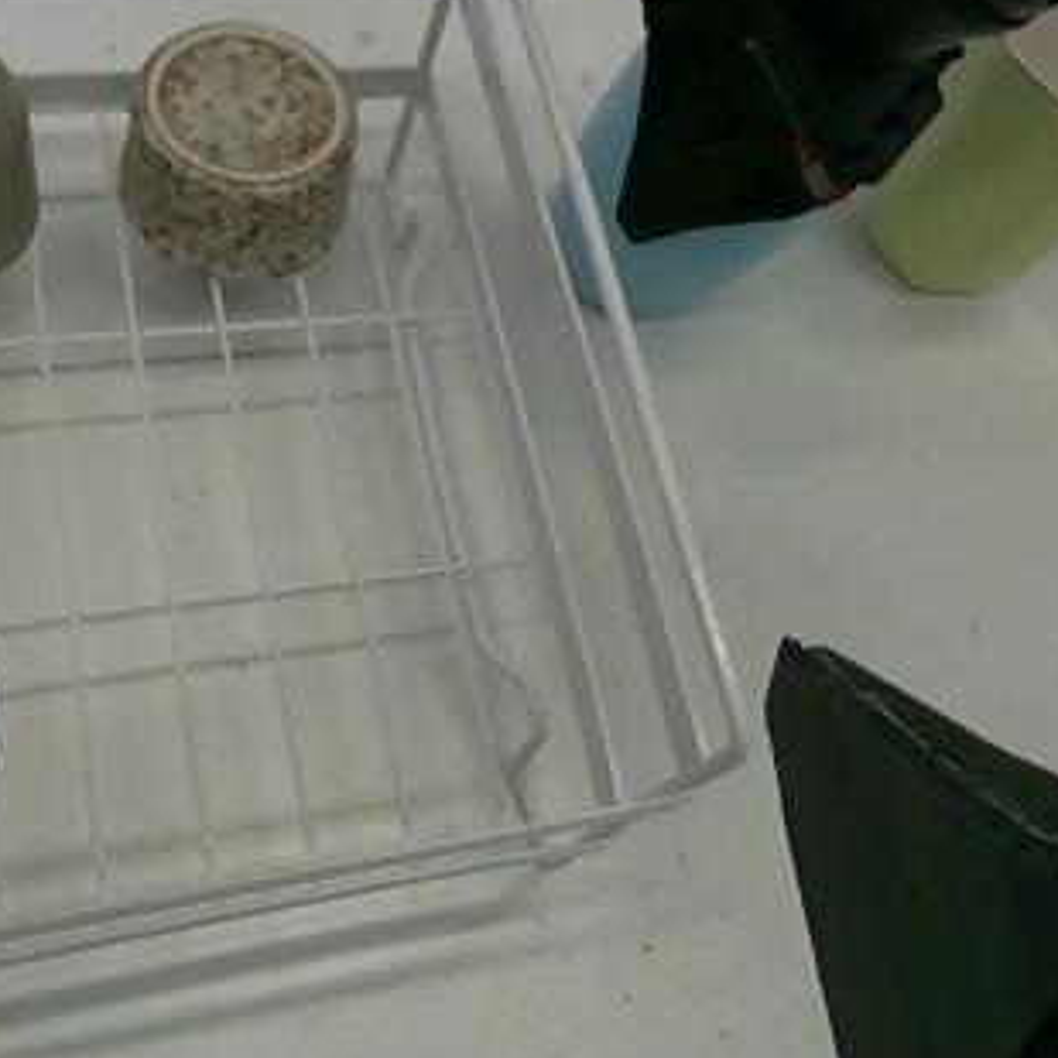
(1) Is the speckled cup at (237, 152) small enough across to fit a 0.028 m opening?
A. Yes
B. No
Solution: B. No
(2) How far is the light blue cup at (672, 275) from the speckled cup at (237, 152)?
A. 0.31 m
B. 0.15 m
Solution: B. 0.15 m
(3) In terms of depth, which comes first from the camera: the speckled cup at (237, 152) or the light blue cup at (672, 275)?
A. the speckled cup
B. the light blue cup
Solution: A. the speckled cup
